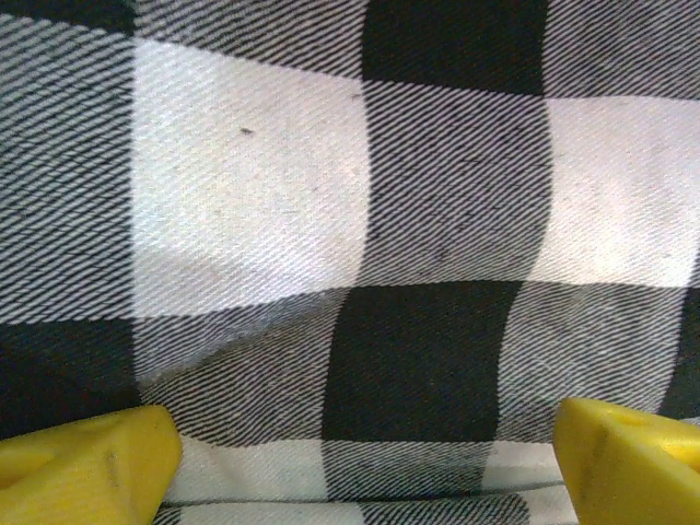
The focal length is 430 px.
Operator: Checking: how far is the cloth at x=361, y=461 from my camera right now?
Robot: 9.6 centimeters.
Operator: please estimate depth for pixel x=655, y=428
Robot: 7.4 centimeters.
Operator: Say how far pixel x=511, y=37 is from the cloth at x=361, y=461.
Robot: 9.3 centimeters.
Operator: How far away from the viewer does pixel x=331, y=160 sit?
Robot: 7.3 centimeters.
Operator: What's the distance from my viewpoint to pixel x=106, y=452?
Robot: 7.4 centimeters.
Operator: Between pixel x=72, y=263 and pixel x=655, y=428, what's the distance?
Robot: 10.1 centimeters.
